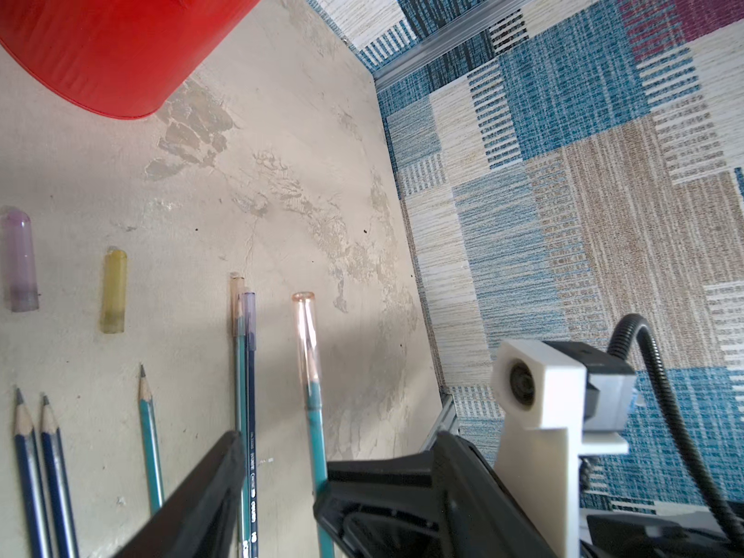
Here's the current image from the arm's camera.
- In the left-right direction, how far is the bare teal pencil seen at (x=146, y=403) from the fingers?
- Left 5 inches
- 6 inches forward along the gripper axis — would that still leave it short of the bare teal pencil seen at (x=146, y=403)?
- No
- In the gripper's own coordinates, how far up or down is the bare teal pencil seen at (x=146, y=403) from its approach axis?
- Down 3 inches
